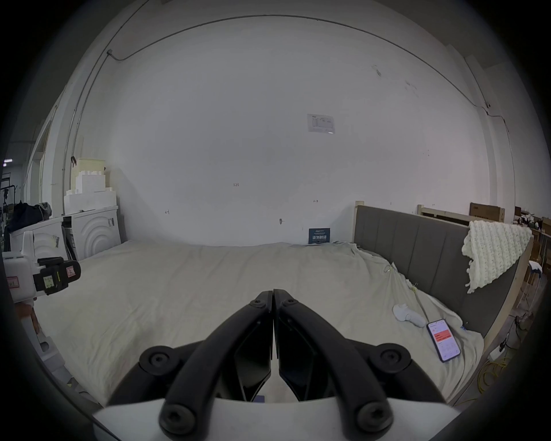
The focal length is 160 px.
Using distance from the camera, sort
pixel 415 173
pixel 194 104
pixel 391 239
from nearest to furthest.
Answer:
pixel 391 239 → pixel 194 104 → pixel 415 173

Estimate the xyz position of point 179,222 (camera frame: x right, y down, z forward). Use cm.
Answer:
(-82.5, 1.7, 123.7)

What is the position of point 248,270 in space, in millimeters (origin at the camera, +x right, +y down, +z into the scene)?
(-135, 249, 789)

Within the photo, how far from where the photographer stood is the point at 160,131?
1.106 meters

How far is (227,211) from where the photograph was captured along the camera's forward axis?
1233 millimetres

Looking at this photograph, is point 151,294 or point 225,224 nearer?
point 151,294

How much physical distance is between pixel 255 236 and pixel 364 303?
0.936m

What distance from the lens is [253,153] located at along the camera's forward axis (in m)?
1.168

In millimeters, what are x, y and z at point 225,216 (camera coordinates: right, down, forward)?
(-398, -39, 1238)

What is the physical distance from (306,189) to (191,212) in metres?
0.942

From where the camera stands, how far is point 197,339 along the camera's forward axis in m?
0.347

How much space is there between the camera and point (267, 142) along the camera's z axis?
1155 mm

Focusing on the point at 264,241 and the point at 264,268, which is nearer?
the point at 264,268

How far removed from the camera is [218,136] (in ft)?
3.735

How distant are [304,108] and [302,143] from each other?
316mm

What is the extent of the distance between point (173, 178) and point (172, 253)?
2.127 feet

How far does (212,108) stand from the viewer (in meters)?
1.095

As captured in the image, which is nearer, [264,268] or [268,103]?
[264,268]

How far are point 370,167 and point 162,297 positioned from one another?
162.2 centimetres

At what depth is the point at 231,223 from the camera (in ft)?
4.094

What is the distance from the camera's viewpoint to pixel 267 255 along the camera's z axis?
3.277 ft

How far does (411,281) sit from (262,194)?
1.088 meters

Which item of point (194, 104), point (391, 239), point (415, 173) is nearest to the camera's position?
point (391, 239)
